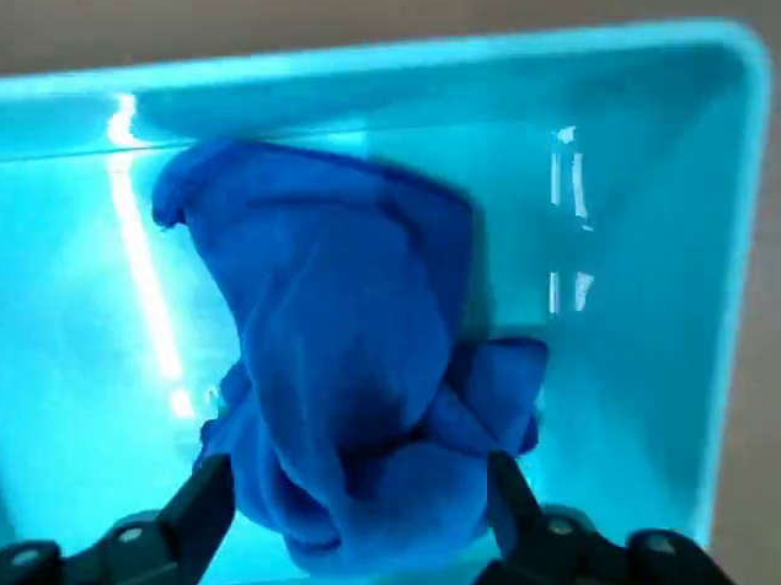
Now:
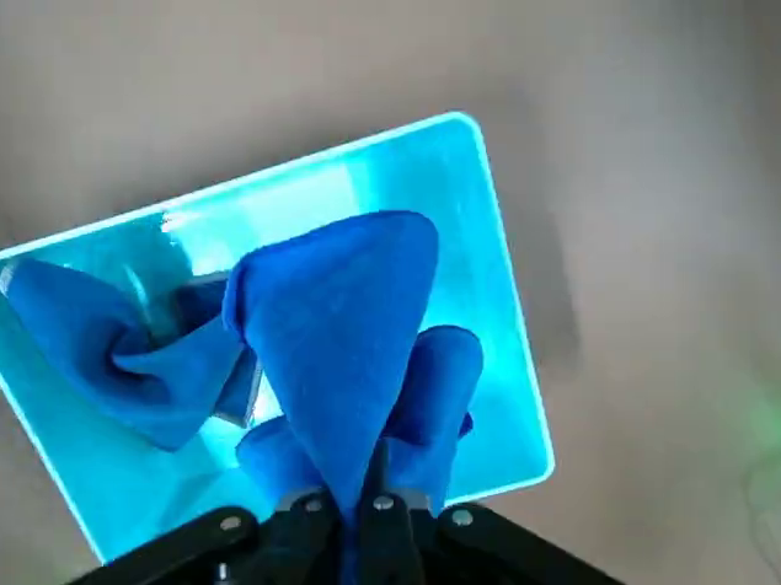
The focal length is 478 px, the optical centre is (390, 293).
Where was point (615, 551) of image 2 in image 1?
out of view
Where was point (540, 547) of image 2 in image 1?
on the gripper
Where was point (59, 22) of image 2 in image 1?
out of view
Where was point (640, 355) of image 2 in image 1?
[760, 528]
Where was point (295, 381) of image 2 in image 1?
moved
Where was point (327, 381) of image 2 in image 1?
moved
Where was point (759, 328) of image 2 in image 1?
out of view
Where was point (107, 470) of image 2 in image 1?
out of view
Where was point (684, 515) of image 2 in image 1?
out of view
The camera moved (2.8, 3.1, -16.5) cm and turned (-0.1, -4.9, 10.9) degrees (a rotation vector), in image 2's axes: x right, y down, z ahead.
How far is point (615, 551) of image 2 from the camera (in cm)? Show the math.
Same point in image 1: out of view, so can't triangulate
Estimated depth ~ 45.2 cm
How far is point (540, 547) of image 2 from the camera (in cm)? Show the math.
Same point in image 1: it moves with the camera, so can't triangulate
Estimated depth ~ 9.2 cm
